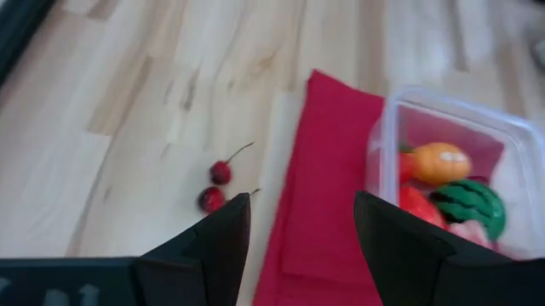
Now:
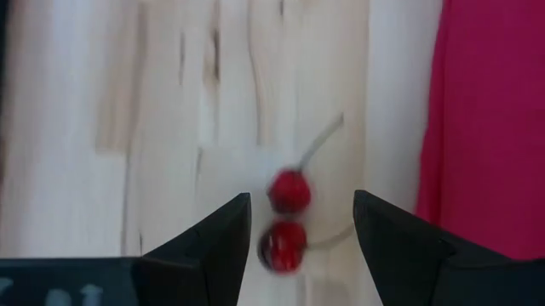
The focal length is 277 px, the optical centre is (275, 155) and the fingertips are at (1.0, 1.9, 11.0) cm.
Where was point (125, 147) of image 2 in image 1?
[112, 133]
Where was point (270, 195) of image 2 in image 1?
[209, 174]
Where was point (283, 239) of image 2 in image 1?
[214, 197]
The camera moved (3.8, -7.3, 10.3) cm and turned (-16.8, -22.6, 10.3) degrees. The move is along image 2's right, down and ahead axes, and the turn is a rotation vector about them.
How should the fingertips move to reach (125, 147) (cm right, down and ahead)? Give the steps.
Match in image 1: (112, 133)
Lens distortion: small
Corrected for the turn = (112, 133) rotated by (16.8, 22.6, -10.3) degrees = (224, 74)
Shift in x = 224 - 125 = 99 px
Pixels from centre = 224 - 275 = -51 px
Depth = (focal length · move right - pixels from centre · move ahead) / shift = (277 · 3.8 - (-51) · 10.3) / 99 = (1052.6 - (-525.3)) / 99 = 1577.9 / 99 = 15.9 cm
Right of the camera = (x - centre x) · depth / focal length = (125 - 275) · 15.9 / 277 = -8.6 cm
Down from the camera = (y - centre y) · depth / focal length = (147 - 155) · 15.9 / 277 = -0.5 cm
Offset = (right, down, depth) - fingertips = (-8.6, -0.5, 15.9) - (1.0, 1.9, 11.0) = (-9.6, -2.4, 4.9) cm
Between the fingers? no
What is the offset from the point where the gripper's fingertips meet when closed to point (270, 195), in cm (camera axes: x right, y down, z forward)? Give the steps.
Match in image 1: (209, 174)
Lens distortion: small
Corrected for the turn = (209, 174) rotated by (16.8, 22.6, -10.3) degrees = (317, 93)
Shift in y = 93 - 195 = -102 px
Pixels from centre = 93 - 155 = -62 px
Depth = (focal length · move down - pixels from centre · move ahead) / shift = (277 · (-7.3) - (-62) · 10.3) / (-102) = (-2022.1 - (-638.6)) / (-102) = -1383.5 / (-102) = 13.6 cm
Right of the camera = (x - centre x) · depth / focal length = (270 - 275) · 13.6 / 277 = -0.2 cm
Down from the camera = (y - centre y) · depth / focal length = (195 - 155) · 13.6 / 277 = 2.0 cm
Offset = (right, down, depth) - fingertips = (-0.2, 2.0, 13.6) - (1.0, 1.9, 11.0) = (-1.2, 0.1, 2.6) cm
Between the fingers? no
